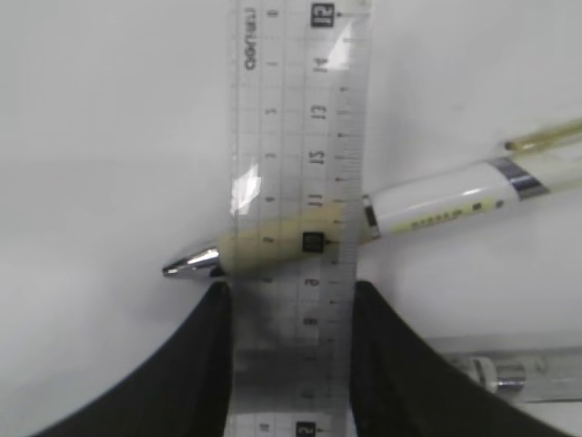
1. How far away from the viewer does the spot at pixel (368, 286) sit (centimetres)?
roughly 11.2 cm
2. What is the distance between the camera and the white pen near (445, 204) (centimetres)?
roughly 10.4 cm
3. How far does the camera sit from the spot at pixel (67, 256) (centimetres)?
roughly 12.0 cm
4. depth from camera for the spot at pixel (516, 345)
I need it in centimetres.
roughly 12.2 cm
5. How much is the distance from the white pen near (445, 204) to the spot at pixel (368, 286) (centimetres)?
roughly 2.7 cm
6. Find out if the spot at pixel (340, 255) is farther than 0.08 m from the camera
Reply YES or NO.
YES
